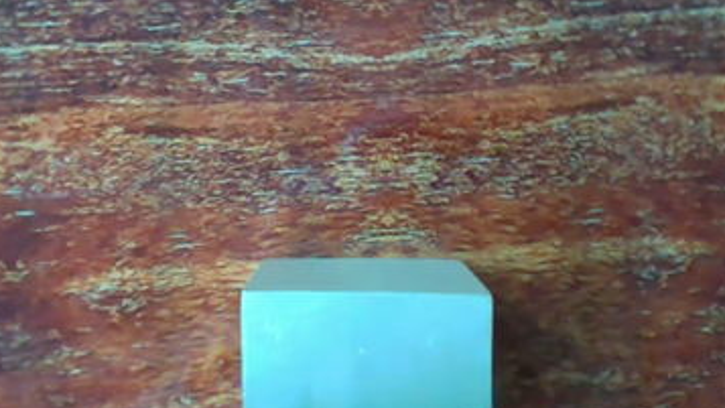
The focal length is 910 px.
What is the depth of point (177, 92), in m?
0.267
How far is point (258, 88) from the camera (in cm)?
26.8
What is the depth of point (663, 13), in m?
0.272
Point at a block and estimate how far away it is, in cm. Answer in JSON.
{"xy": [364, 327], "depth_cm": 17.6}
